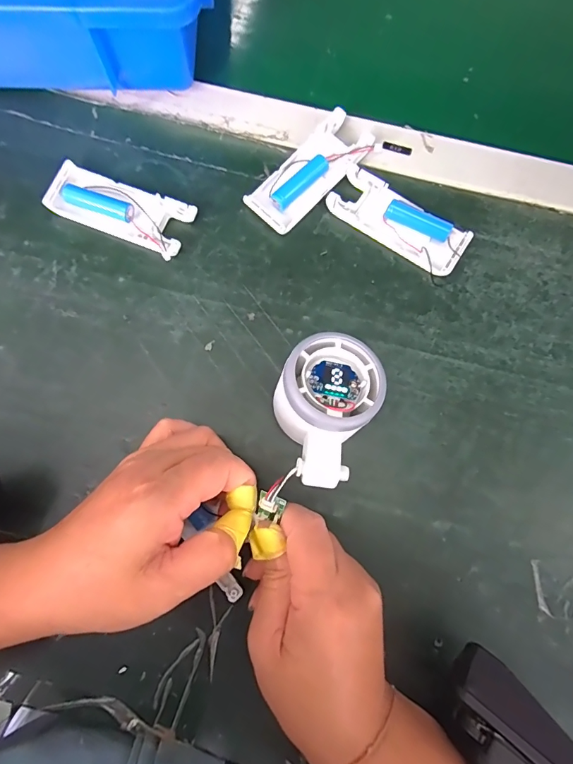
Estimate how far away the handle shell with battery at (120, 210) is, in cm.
29.9
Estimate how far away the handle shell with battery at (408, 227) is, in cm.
30.6
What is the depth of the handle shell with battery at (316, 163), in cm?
30.9
